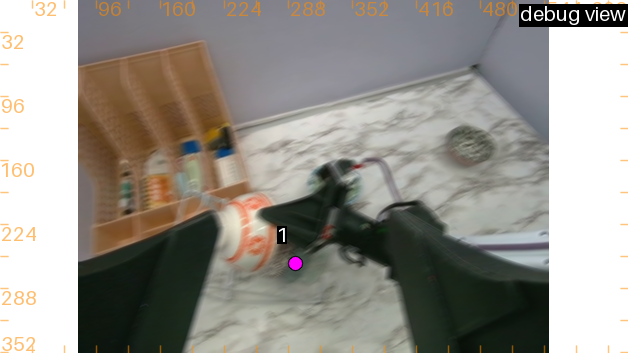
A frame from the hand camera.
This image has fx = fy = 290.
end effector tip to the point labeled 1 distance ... 36 centimetres
